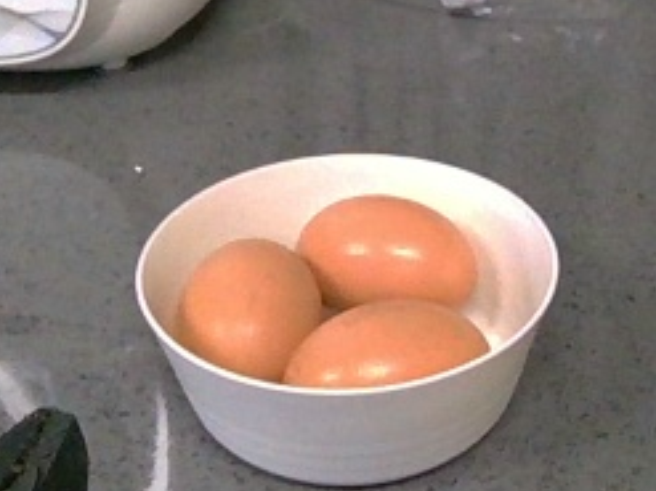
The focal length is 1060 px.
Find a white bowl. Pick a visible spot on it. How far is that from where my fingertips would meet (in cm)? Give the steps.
Where the fingertips would meet: at (491, 439), depth: about 10.0 cm
White bowl: at (304, 433), depth: about 26.9 cm
Forward = object depth - fingertip depth = 26.9 - 10.0 = 16.9 cm
Right of the fingertips: about -3.4 cm
Down from the fingertips: about 3.6 cm
Total distance = sqrt(forward^2 + right^2 + down^2) = sqrt(16.9^2 + (-3.4)^2 + 3.6^2) = 17.6 cm
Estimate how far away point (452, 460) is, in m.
0.30
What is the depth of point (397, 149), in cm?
45.9
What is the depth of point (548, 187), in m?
0.43
